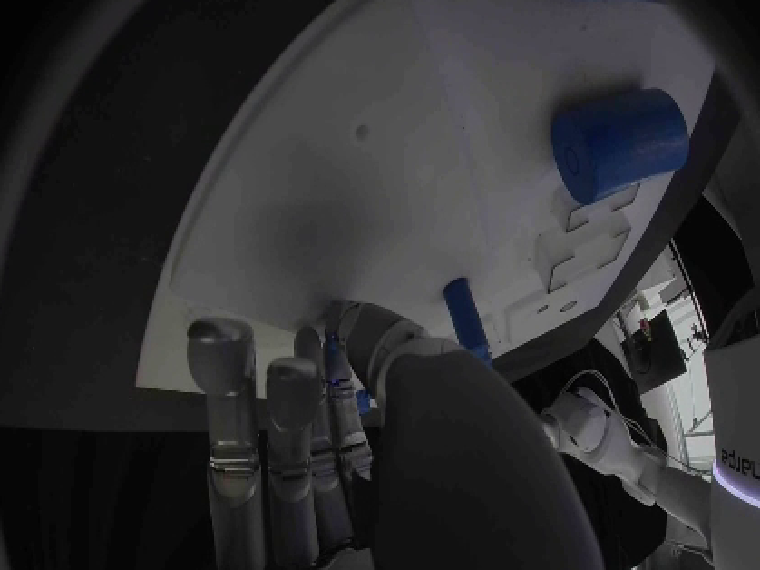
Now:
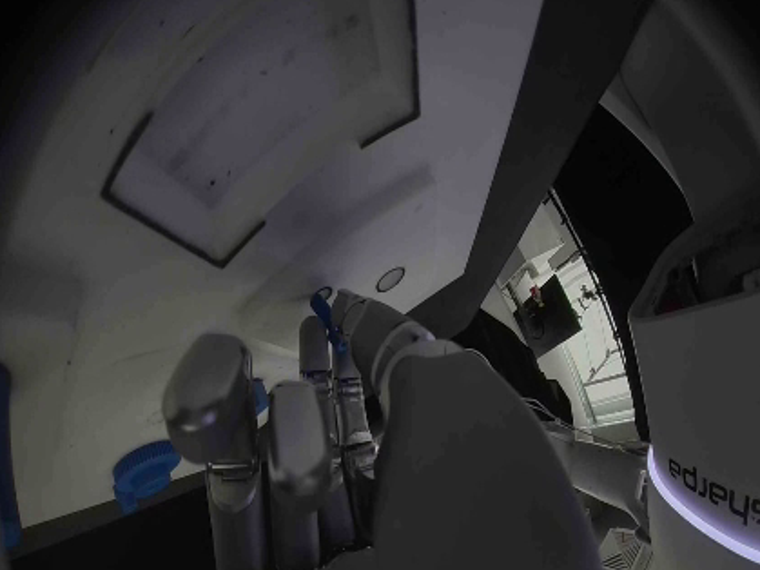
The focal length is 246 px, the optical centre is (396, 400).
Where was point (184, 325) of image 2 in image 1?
[492, 306]
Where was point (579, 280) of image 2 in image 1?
[689, 319]
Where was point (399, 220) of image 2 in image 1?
[585, 282]
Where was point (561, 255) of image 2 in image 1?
[671, 289]
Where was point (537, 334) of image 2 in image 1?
[643, 369]
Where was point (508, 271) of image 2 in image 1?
[620, 300]
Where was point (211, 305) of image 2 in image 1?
[506, 301]
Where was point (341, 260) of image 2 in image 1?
[559, 296]
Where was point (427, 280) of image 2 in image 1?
[579, 309]
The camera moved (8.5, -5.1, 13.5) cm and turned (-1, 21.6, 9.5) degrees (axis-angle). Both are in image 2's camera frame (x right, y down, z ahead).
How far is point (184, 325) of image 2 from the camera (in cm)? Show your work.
Same point in image 1: (492, 306)
Lens distortion: too large to triangulate
Estimated depth ≈ 8.1 cm
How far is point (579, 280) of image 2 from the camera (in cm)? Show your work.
Same point in image 1: (689, 319)
Lens distortion: too large to triangulate
Estimated depth ≈ 228.2 cm
